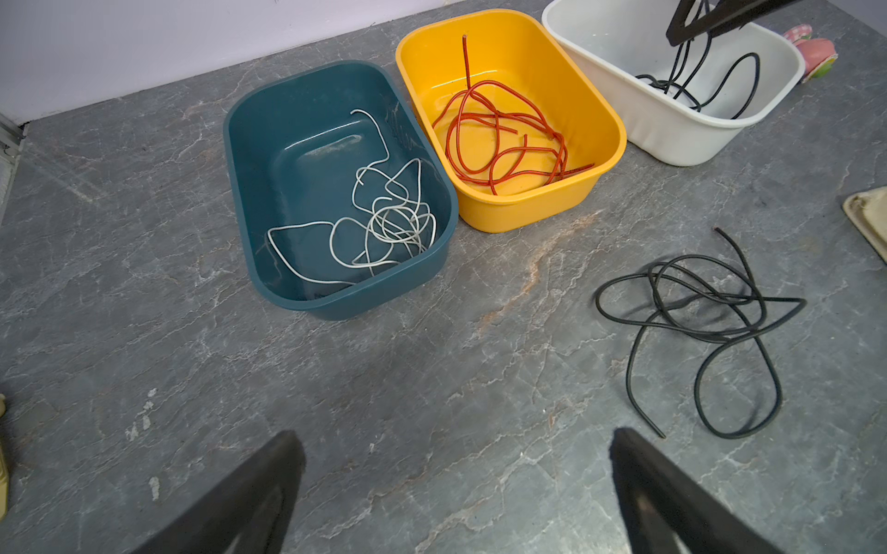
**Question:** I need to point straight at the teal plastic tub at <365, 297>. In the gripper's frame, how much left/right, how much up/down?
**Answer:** left: 6.1 cm / down: 3.5 cm

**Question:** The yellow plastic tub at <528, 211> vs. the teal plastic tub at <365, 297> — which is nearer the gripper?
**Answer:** the teal plastic tub

